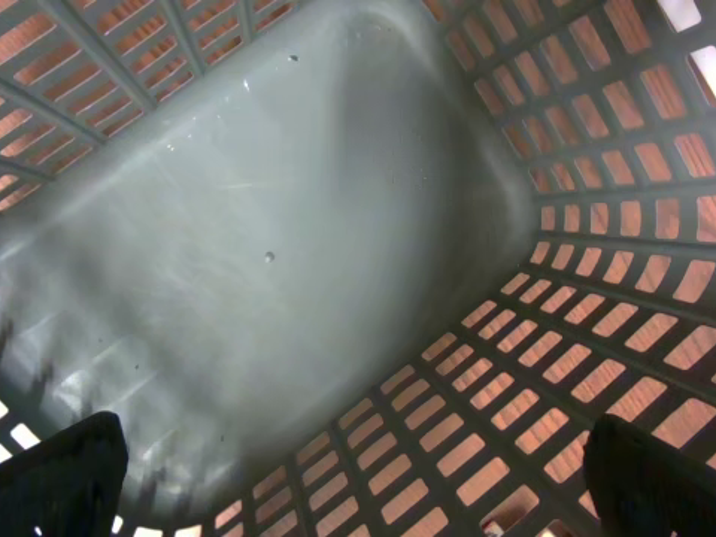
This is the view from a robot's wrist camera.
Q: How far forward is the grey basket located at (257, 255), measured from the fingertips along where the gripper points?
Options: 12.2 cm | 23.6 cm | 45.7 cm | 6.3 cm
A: 23.6 cm
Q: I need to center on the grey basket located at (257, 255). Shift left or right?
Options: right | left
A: left
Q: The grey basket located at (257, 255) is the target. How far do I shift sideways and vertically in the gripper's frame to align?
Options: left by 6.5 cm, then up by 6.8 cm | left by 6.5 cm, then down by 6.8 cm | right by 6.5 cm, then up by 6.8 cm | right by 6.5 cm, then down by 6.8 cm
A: left by 6.5 cm, then down by 6.8 cm
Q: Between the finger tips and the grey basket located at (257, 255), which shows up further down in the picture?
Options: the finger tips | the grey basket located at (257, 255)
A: the finger tips
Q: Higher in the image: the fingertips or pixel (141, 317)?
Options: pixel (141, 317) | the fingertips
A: pixel (141, 317)
